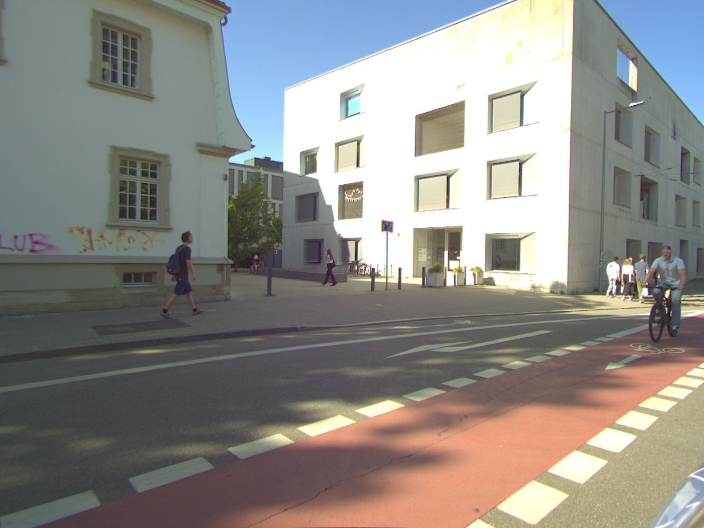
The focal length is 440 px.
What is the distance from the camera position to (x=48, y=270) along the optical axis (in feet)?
32.4

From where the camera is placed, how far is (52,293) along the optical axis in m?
9.95

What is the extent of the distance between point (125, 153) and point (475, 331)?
940cm

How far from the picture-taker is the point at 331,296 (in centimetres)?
1444

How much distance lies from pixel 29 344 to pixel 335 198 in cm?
2590

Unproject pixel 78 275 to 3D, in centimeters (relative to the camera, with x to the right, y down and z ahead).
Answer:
(-640, 26, 1028)

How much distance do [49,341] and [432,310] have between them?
909 cm

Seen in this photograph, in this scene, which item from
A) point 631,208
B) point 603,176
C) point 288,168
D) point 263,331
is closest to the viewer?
point 263,331

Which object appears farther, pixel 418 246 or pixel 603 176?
pixel 418 246

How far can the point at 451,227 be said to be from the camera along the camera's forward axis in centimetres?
2620

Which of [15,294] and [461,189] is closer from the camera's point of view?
[15,294]

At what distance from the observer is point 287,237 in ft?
121

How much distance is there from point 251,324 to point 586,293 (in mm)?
16099

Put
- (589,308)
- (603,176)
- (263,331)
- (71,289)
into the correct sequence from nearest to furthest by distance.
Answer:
(263,331)
(71,289)
(589,308)
(603,176)

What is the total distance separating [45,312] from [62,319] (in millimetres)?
1219

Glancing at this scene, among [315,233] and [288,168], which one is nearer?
[315,233]

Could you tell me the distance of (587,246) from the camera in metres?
20.4

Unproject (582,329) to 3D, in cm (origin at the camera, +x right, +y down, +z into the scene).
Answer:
(498, 137, 943)

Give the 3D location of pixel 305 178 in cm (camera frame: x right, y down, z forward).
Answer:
(-371, -655, 3484)

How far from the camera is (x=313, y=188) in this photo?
34.0m

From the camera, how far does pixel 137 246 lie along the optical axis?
1120 cm

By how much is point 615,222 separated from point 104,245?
2318 centimetres

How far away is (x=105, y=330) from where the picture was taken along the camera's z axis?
26.5ft
